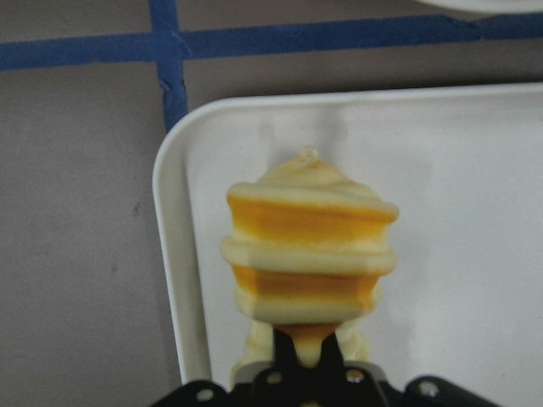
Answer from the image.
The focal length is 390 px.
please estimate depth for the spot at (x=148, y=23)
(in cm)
14.6 cm.

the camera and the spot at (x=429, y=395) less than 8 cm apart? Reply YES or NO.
NO.

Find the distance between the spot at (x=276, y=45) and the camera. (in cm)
14.7 cm.

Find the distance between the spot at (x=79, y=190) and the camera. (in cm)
16.8 cm.

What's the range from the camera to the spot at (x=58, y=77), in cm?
15.4 cm.

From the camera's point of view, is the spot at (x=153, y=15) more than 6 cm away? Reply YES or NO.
YES.

